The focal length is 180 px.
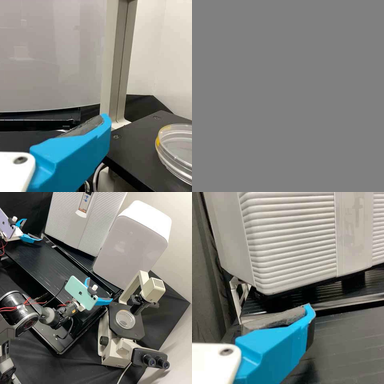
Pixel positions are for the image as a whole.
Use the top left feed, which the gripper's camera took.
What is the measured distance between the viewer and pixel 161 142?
198 millimetres

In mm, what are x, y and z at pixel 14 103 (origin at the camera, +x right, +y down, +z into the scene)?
(-153, 14, 333)

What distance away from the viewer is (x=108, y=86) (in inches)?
10.90

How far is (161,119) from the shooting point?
278mm

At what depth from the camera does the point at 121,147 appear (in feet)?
0.663

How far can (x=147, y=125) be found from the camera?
0.256 meters

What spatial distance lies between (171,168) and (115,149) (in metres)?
0.056

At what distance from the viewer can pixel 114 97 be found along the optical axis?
285 mm

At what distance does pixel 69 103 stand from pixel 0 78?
0.133 m

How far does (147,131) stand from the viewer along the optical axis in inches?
9.46

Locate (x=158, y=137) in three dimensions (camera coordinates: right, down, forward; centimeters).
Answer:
(6.7, 4.5, 19.7)

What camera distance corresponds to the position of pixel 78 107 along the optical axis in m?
0.383

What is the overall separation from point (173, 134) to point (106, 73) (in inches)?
4.78

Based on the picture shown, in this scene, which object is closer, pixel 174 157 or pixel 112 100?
pixel 174 157

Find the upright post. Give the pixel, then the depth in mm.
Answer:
[113, 59], 261 mm

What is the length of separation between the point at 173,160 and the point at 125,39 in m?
0.172

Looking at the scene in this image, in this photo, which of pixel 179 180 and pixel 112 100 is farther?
pixel 112 100

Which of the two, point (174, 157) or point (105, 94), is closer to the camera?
point (174, 157)
